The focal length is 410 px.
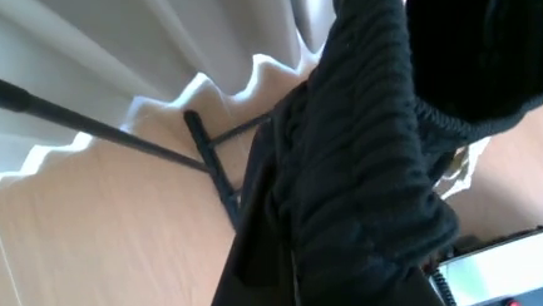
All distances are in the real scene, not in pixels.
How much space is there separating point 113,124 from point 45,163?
30.0cm

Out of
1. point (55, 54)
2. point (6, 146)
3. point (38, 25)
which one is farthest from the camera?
point (6, 146)

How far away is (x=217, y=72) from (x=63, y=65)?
1.118 ft

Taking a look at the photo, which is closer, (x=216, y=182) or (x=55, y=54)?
(x=55, y=54)

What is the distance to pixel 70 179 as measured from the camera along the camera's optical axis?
4.265 ft

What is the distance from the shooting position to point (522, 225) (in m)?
1.046

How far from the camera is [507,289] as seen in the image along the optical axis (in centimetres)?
80.3

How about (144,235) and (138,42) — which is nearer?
(138,42)

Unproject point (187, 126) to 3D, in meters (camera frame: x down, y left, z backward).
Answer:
(-0.080, 0.255, -1.256)

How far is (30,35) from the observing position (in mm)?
776

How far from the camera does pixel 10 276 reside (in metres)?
1.276

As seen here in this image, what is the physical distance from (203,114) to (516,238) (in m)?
0.878

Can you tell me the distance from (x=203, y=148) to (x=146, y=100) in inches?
9.41

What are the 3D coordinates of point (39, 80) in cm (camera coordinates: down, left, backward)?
(-15.0, 48.6, -87.3)

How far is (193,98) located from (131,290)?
0.605m

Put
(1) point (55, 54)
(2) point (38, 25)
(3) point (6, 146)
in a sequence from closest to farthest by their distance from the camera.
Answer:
(2) point (38, 25), (1) point (55, 54), (3) point (6, 146)

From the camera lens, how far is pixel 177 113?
1269mm

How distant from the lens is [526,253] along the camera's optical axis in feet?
2.654

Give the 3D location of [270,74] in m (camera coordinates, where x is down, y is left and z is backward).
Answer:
(-0.230, 0.004, -1.236)

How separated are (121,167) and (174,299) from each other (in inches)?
17.13

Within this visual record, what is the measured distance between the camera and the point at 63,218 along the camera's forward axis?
1280 millimetres

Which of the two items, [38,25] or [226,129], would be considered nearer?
[38,25]

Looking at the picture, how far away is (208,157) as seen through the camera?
121.0 cm
